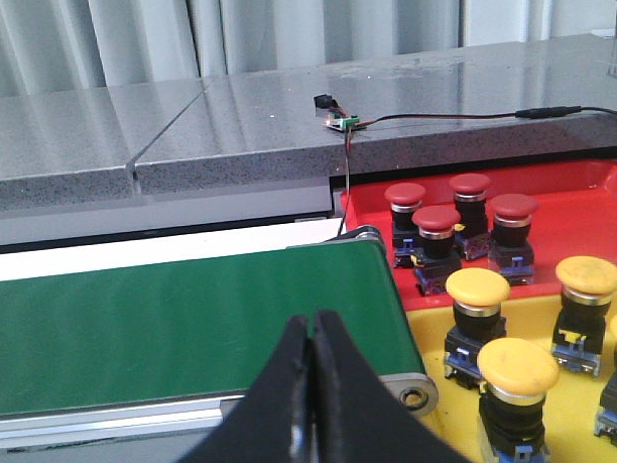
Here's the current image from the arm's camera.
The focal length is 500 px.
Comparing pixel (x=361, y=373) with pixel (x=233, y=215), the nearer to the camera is pixel (x=361, y=373).
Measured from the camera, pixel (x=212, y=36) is 1.10 meters away.
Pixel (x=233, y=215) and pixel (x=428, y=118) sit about 0.27 meters from each other.
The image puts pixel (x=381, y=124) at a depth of 0.60 meters.
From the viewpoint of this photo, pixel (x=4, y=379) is 0.30 meters away.
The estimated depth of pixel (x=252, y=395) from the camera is 0.08 meters.
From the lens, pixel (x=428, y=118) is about 0.60 meters away.
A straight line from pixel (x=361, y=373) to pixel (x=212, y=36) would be 1.14 meters long.
